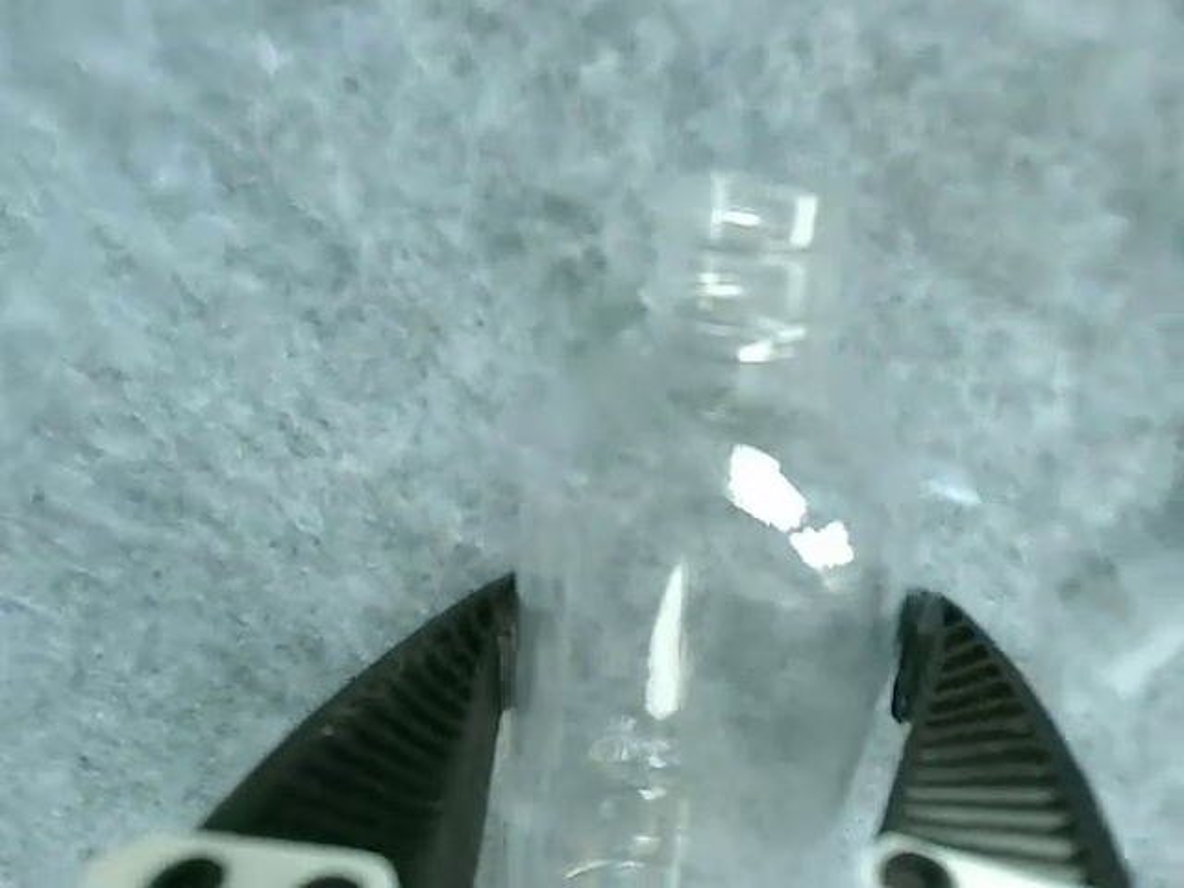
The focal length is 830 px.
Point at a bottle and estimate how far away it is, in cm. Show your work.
Position in the image: (705, 670)
Opposite edges: (525, 524), (881, 546)
Span in the image = √((881 − 525)² + (546 − 524)²) = 357 px
Physical span ≈ 4.9 cm
Depth = focal length × physical span / span in the image = 830 × 4.9 / 357 = 11.4 cm
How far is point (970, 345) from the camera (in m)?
0.103
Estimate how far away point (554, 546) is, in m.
0.115
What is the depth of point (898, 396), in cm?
10.6
